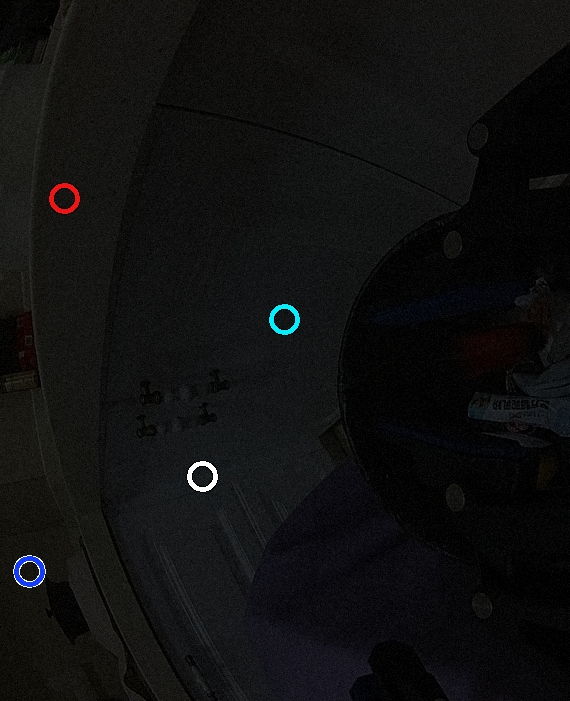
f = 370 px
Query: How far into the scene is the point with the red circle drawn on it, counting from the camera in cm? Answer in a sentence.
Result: Measured from the camera, the point with the red circle drawn on it is 16.8 cm away.
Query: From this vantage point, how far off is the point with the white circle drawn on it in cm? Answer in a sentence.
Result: As far as I can tell, the point with the white circle drawn on it is 81.4 cm from the camera.
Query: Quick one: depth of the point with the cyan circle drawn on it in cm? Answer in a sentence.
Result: The camera is separated from the point with the cyan circle drawn on it by 44.9 cm.
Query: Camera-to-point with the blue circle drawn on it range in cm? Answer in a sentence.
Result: In this image, the depth of the point with the blue circle drawn on it is roughly 85.1 cm.
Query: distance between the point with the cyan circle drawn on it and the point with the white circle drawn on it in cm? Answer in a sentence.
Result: The segment joining the point with the cyan circle drawn on it and the point with the white circle drawn on it has a length of 53.0 cm.
